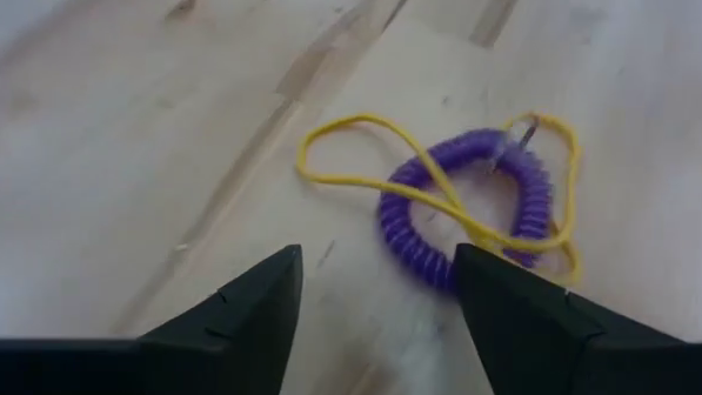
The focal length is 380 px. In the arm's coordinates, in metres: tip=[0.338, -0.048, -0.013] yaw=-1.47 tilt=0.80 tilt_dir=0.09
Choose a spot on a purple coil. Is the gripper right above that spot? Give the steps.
Purple coil: at (475, 145)
Where the gripper would land: (380, 263)
Error right in the image ≈ 0.033 m
Error up in the image ≈ 0.037 m
Image right, in the arm's axes = (cos(yaw), sin(yaw)) = (cos(-1.47), sin(-1.47)) = (0.101, -0.995)
Image up, in the arm's axes = (-sin(yaw), cos(yaw)) = (0.995, 0.101)
Move = error right * image right + error up * image up = 0.033 * (0.101, -0.995) + 0.037 * (0.995, 0.101) = (0.040, -0.029) m
Goal = tip + move = (0.338, -0.048) + (0.040, -0.029) = (0.378, -0.077) m
Length of the move = sqrt(0.040^2 + (-0.029)^2) = 0.049 m
Lined up (within 0.02 m)? 0.049 >= 0.02, so no
